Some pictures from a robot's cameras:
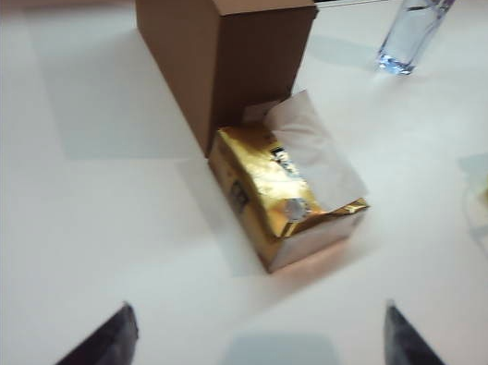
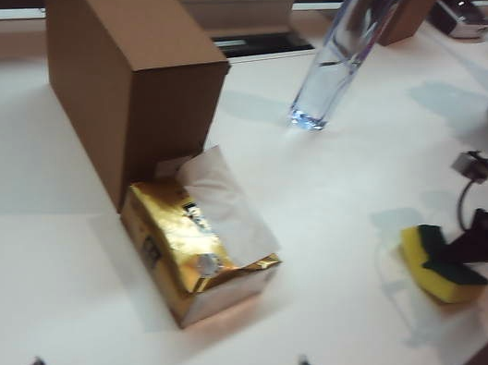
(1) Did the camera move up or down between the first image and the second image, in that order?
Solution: up
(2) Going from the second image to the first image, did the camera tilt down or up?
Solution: down
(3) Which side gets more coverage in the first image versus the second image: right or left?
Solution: left
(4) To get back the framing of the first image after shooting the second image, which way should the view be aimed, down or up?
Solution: down
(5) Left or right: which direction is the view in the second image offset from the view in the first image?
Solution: right
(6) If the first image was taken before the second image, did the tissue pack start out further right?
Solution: yes
